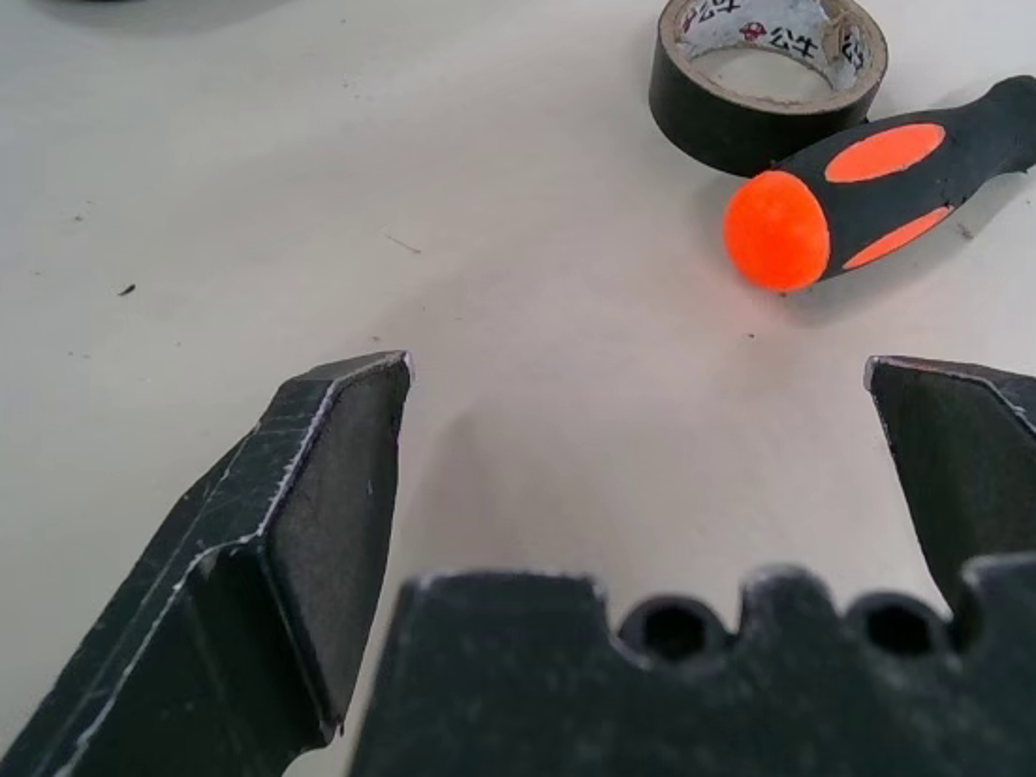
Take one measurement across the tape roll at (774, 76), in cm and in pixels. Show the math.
Physical span ≈ 4.8 cm
Endpoints: (655, 59), (877, 91)
Span in pixels = √((877 − 655)² + (91 − 59)²) = 224 px
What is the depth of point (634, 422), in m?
0.131
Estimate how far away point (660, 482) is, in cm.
12.5
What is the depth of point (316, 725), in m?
0.067
